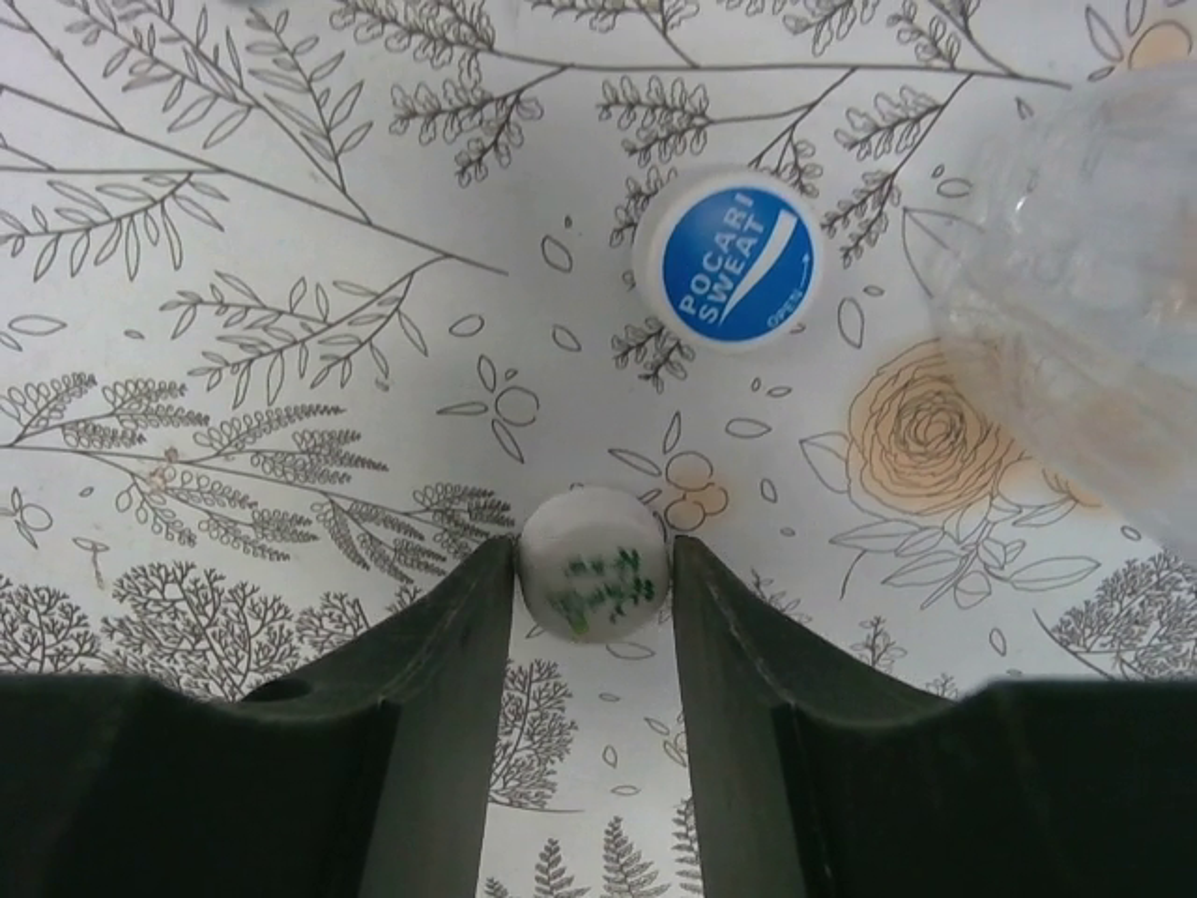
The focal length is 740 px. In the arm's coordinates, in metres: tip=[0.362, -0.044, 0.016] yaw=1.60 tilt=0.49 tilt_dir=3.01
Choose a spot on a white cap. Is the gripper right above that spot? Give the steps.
White cap: at (724, 251)
Where the gripper would land: (592, 551)
Error right in the image ≈ 0.020 m
Error up in the image ≈ 0.060 m
Image right, in the arm's axes = (cos(yaw), sin(yaw)) = (cos(1.60), sin(1.60)) = (-0.029, 1.000)
Image up, in the arm's axes = (-sin(yaw), cos(yaw)) = (-1.000, -0.029)
Move = error right · image right + error up · image up = 0.020 · (-0.029, 1.000) + 0.060 · (-1.000, -0.029) = (-0.061, 0.018) m
Goal = tip + move = (0.362, -0.044) + (-0.061, 0.018) = (0.301, -0.026) m
Length of the move = √((-0.061)² + 0.018²) = 0.064 m
Lined up (within 0.02 m)? 0.064 ≥ 0.02, so no
